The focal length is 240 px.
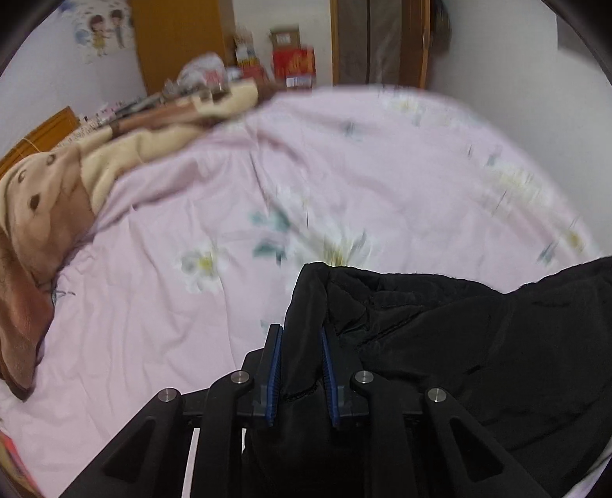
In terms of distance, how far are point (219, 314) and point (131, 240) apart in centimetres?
25.6

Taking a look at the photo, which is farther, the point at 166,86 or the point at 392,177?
the point at 166,86

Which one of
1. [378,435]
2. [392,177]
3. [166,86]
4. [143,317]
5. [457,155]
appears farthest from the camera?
[166,86]

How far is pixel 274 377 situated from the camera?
0.076 meters

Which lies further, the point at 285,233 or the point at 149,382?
the point at 285,233

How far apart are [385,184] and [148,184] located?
0.469 metres

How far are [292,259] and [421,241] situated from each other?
0.611 ft

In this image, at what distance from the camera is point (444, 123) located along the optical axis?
61.4 cm

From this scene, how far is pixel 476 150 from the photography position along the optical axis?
47.7 centimetres

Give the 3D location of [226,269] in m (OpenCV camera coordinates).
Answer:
(-0.099, 0.025, 0.290)

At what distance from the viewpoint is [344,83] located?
87.07 inches

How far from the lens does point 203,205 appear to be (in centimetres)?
40.0

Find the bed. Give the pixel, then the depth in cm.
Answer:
[188, 190], 43.8 cm

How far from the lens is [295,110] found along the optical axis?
68.7 centimetres

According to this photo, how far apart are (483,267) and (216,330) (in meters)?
0.373

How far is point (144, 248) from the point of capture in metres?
0.337

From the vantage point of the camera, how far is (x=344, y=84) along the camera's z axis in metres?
2.229

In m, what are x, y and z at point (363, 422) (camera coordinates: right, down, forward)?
(0.017, 0.051, 0.057)
